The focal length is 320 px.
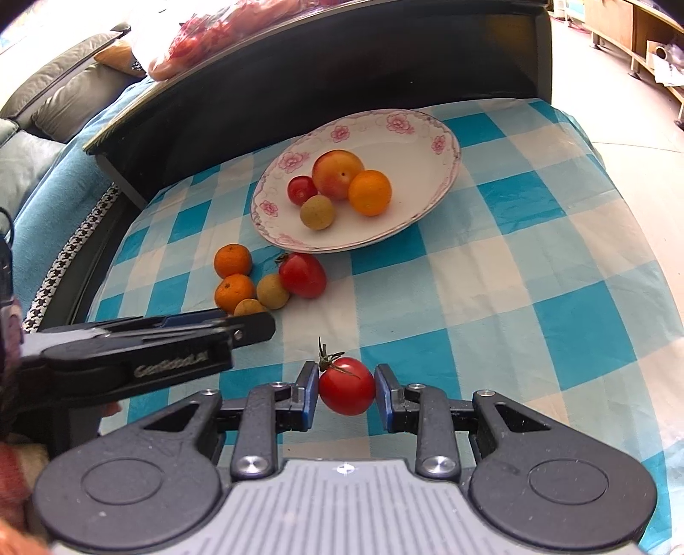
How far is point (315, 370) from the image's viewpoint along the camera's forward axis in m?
0.124

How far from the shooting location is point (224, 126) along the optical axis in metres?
0.355

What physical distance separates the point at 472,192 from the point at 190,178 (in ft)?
1.285

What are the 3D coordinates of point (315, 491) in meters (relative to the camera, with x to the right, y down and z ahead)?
(-0.005, 0.038, 0.048)

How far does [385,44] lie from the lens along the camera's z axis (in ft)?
0.846

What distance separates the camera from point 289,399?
98mm

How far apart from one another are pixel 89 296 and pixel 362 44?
0.528 meters

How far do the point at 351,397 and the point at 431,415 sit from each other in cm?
5.4

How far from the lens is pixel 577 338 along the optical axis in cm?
14.4

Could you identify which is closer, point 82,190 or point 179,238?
point 179,238

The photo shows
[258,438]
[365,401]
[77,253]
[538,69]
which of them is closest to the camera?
[258,438]

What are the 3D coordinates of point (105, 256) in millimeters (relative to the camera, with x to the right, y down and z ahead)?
(-414, -44, 445)

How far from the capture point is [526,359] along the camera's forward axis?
6.01 inches

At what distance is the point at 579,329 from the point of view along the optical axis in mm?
146

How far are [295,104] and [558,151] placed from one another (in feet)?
0.925

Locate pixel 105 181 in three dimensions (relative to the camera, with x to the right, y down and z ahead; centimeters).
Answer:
(-42.2, -17.9, 43.6)

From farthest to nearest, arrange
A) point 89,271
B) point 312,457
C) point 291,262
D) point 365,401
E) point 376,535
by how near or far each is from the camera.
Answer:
1. point 89,271
2. point 291,262
3. point 312,457
4. point 365,401
5. point 376,535

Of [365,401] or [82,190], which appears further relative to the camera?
[82,190]

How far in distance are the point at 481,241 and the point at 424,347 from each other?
0.086 m

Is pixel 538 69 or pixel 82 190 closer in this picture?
pixel 538 69

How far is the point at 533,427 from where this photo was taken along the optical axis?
0.065 m

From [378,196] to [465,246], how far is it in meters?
0.072

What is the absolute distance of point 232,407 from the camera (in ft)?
0.279
